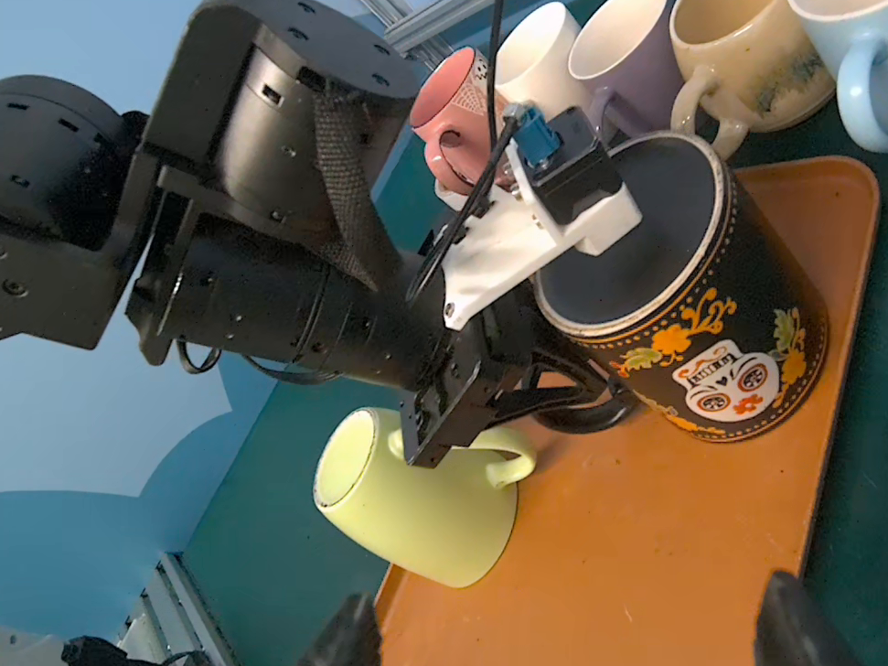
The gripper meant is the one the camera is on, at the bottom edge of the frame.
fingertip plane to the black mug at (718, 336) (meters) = 0.155
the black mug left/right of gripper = right
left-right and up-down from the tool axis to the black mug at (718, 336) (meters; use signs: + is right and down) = (0.074, 0.044)
